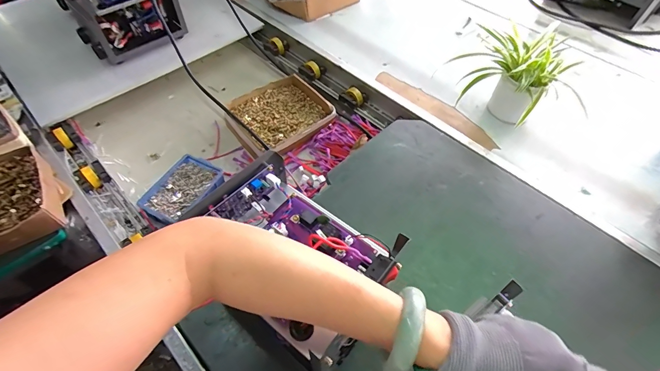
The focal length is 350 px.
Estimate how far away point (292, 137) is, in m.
0.825
